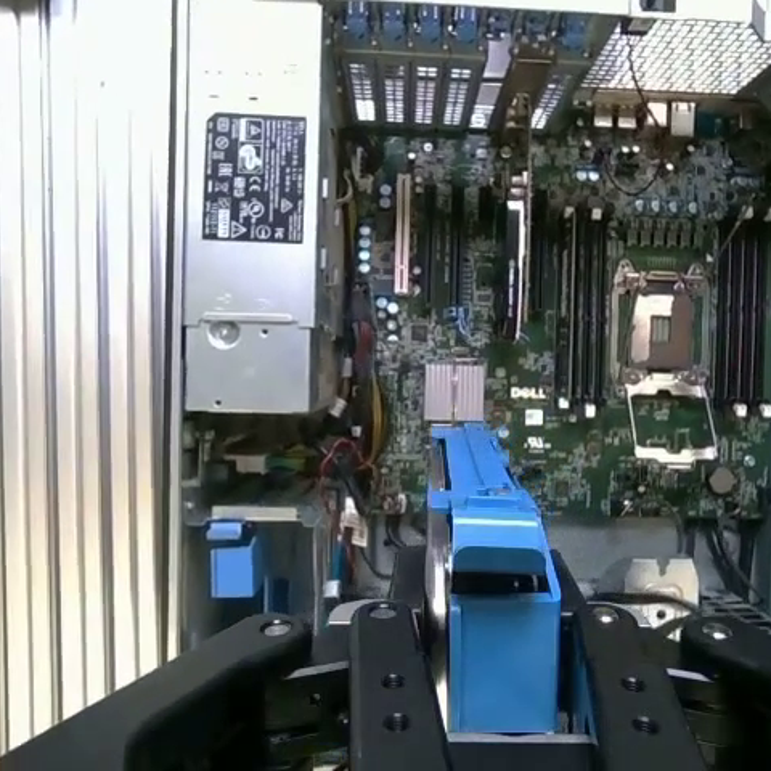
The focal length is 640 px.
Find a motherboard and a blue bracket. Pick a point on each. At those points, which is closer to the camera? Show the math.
Motherboard: at (641, 281), depth ≈ 47.8 cm
Blue bracket: at (505, 635), depth ≈ 11.3 cm
Compare the depths: 11.3 < 47.8
Closer: blue bracket
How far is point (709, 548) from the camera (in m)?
0.505
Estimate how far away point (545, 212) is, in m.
0.469
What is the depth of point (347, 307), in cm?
45.0
